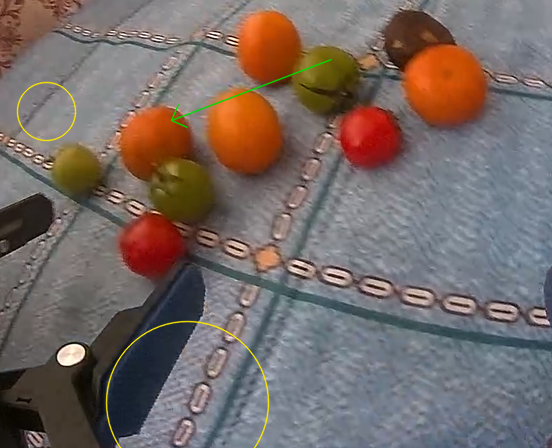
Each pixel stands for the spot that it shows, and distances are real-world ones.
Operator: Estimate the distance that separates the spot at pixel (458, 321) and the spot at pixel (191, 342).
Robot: Estimated: 10.4 cm.
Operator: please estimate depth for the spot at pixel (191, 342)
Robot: It's about 16.8 cm away.
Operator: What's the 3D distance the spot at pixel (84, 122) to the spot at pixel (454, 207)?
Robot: ~23.7 cm
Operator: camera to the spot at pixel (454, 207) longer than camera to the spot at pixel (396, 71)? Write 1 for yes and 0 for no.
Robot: 0
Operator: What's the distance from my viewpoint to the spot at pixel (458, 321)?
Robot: 13.8 cm.
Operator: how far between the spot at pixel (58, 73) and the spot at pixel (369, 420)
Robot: Straight line: 34.9 cm.
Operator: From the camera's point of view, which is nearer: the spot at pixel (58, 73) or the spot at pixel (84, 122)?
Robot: The spot at pixel (84, 122), by the look of it.
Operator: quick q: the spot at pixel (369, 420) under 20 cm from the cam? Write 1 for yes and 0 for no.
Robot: 1
